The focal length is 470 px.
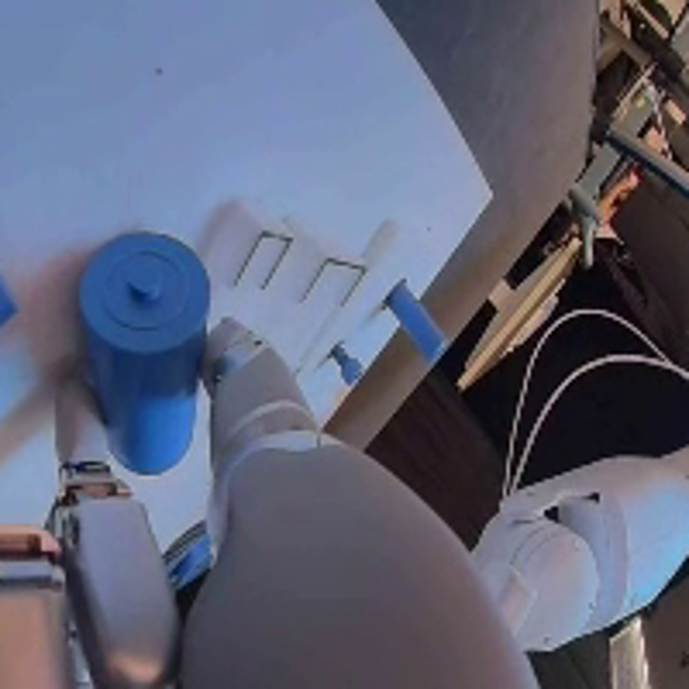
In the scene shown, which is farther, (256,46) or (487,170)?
(487,170)

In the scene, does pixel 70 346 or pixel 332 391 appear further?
pixel 332 391

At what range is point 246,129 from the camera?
0.411 ft

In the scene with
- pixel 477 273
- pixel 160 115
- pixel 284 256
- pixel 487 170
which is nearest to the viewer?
pixel 160 115

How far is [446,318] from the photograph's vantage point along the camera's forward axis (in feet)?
1.86

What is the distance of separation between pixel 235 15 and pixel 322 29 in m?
0.03

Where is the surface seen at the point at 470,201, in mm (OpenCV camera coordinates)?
(91, -82, 337)

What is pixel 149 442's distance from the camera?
0.12m

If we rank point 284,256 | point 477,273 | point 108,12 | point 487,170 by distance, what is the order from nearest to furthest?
point 108,12 → point 284,256 → point 487,170 → point 477,273

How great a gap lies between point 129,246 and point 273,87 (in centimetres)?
5.4

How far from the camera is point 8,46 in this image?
62 millimetres

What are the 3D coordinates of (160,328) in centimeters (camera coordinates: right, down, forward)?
(-4.2, -0.4, 10.2)

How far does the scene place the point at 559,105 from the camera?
1.228 feet

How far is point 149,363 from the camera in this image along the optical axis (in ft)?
0.33

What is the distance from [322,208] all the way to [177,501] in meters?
0.17

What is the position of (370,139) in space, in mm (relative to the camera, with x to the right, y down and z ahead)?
(12, -63, 181)

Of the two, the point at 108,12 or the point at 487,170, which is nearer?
the point at 108,12

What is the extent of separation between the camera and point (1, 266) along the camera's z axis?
83 millimetres

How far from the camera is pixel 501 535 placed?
1.165 ft

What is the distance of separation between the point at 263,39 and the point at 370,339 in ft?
0.77

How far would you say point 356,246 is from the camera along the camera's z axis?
0.23 meters

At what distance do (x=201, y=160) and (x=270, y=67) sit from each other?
0.089ft

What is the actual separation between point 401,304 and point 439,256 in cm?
7.9
